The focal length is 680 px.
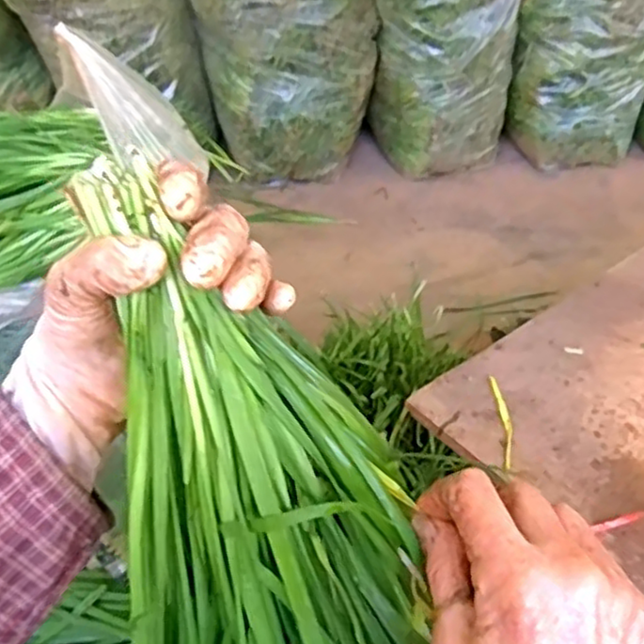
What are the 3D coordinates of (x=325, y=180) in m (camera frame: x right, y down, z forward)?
(0.013, -0.310, 1.539)

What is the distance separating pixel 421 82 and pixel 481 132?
195mm

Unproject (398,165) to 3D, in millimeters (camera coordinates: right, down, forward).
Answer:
(178, -353, 1575)

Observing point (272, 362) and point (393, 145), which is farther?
point (393, 145)

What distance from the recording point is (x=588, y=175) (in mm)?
1596

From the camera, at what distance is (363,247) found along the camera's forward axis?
1377mm

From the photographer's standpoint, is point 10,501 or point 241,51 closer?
point 10,501

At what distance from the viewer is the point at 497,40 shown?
1391 mm

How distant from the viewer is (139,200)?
0.279 m

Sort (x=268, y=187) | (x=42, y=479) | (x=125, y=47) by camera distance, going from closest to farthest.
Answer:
(x=42, y=479) → (x=125, y=47) → (x=268, y=187)

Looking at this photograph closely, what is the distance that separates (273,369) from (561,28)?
1384 mm

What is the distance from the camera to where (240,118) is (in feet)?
4.762

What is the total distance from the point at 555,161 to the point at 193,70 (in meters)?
0.820

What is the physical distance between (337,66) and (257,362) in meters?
1.263

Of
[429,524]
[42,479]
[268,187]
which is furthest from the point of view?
[268,187]

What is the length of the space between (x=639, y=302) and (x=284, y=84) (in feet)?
3.081

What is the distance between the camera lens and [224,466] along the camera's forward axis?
294 millimetres

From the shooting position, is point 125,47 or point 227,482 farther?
point 125,47

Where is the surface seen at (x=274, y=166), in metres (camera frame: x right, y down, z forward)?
(-0.096, -0.329, 1.504)

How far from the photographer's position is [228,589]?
0.302 metres

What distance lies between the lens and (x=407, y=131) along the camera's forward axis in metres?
1.501

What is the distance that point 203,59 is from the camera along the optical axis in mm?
1473

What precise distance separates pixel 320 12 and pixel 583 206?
26.83 inches
